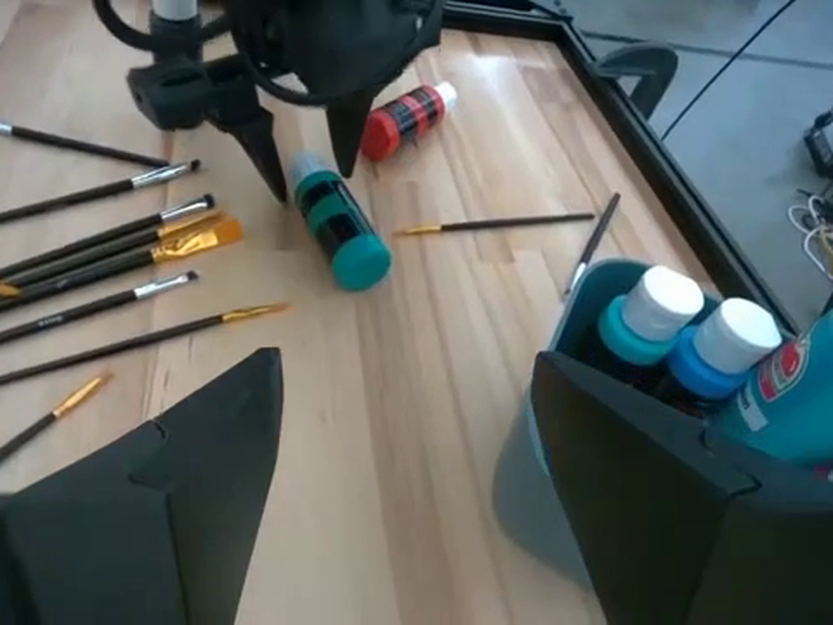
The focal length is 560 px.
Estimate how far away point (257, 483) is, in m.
0.09
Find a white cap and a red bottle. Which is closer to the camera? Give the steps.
White cap: pixel (738, 337), depth ≈ 23.0 cm
Red bottle: pixel (398, 122), depth ≈ 41.0 cm
Comparison: 23.0 < 41.0
Closer to the camera: white cap
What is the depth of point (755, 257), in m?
1.87
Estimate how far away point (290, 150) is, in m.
0.41
